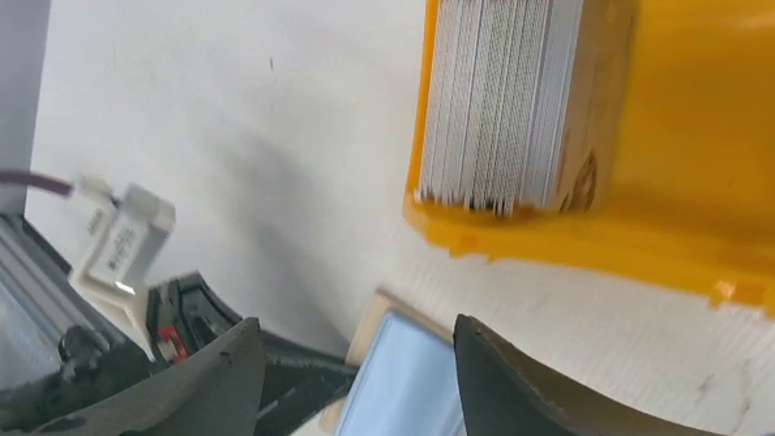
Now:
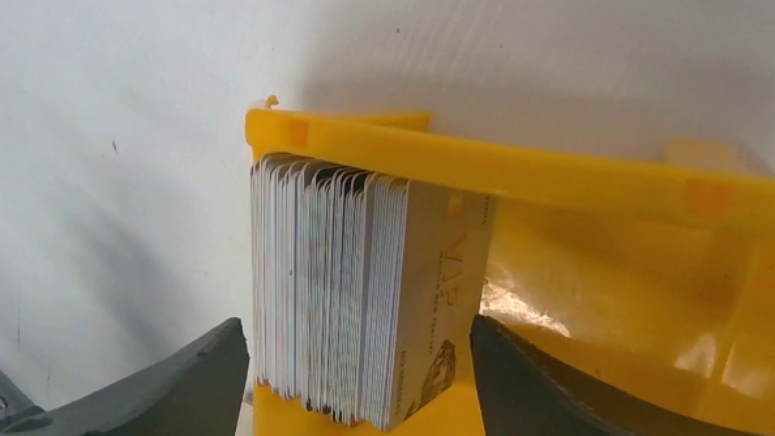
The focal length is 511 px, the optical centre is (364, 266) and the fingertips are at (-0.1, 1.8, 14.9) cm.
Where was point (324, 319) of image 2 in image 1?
[498, 107]
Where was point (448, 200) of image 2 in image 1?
[607, 7]
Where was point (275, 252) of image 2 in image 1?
[456, 62]
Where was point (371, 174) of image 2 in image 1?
out of view
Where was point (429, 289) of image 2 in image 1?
[589, 84]
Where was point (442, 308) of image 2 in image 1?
[593, 117]
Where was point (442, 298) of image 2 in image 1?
[594, 105]
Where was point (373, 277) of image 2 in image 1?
[549, 58]
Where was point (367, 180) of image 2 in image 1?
out of view
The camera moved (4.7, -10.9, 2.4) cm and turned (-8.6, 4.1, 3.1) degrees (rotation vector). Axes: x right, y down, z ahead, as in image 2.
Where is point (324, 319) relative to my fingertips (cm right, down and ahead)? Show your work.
Same point in image 1: (498, 107)
Lens distortion: small
Corrected for the turn = (498, 107) rotated by (8.6, -4.1, -3.1) degrees = (455, 15)
Disparity in y = 15 − 319 = -304 px
Pixels from centre = 15 − 266 = -251 px
Depth = (focal length × move down − pixels from centre × move ahead) ÷ disparity = (511 × (-10.9) − (-251) × 2.4) ÷ (-304) = (-5569.9 − (-602.4)) ÷ (-304) = -4967.5 ÷ (-304) = 16.3 cm
Right of the camera = (x − centre x) × depth ÷ focal length = (324 − 364) × 16.3 ÷ 511 = -1.3 cm
Down from the camera = (y − centre y) × depth ÷ focal length = (319 − 266) × 16.3 ÷ 511 = 1.7 cm
Offset = (right, down, depth) − fingertips = (-1.3, 1.7, 16.3) − (-0.1, 1.8, 14.9) = (-1.2, -0.1, 1.4) cm
Between the fingers? maybe
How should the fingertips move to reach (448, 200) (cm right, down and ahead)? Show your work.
Same point in image 1: (607, 7)
Lens distortion: small
Corrected for the turn = (607, 7) rotated by (8.6, -4.1, -3.1) degrees = (567, -101)
Disparity in y = -101 − 200 = -301 px
Pixels from centre = -101 − 266 = -367 px
Depth = (focal length × move down − pixels from centre × move ahead) ÷ disparity = (511 × (-10.9) − (-367) × 2.4) ÷ (-301) = (-5569.9 − (-880.8)) ÷ (-301) = -4689.1 ÷ (-301) = 15.6 cm
Right of the camera = (x − centre x) × depth ÷ focal length = (448 − 364) × 15.6 ÷ 511 = 2.6 cm
Down from the camera = (y − centre y) × depth ÷ focal length = (200 − 266) × 15.6 ÷ 511 = -2.0 cm
Offset = (right, down, depth) − fingertips = (2.6, -2.0, 15.6) − (-0.1, 1.8, 14.9) = (2.7, -3.8, 0.7) cm
Between the fingers? no
